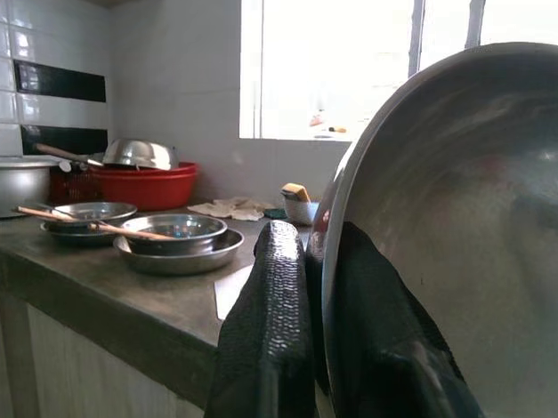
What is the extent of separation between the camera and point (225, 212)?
884 mm

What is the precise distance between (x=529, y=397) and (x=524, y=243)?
0.053m

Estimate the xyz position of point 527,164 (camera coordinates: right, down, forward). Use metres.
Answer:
(0.090, -0.016, 0.131)

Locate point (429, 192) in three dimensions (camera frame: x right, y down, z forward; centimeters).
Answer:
(5.3, -0.6, 12.6)

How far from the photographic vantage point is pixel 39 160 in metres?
0.877

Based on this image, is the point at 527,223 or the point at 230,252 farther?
the point at 230,252

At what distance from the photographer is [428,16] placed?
804 mm

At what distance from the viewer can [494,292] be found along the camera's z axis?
13.1 centimetres

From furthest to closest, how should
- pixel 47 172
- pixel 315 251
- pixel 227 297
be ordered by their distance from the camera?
pixel 47 172, pixel 227 297, pixel 315 251

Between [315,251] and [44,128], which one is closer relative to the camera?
[315,251]

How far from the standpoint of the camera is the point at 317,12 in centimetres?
94.2

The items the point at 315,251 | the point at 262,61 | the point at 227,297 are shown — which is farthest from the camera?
the point at 262,61

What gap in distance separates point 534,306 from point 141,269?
0.450 meters

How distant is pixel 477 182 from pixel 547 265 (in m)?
0.040

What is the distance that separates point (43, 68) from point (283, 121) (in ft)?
2.486

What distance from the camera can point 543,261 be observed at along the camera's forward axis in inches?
5.19

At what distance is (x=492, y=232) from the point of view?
5.22 inches

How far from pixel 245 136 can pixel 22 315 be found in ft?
2.089

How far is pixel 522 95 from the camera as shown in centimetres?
11.0

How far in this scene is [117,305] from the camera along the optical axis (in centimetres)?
40.6

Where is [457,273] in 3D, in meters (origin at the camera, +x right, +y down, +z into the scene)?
(0.063, 0.023, 0.128)

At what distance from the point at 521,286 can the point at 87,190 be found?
1072mm

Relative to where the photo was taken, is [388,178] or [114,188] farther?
[114,188]
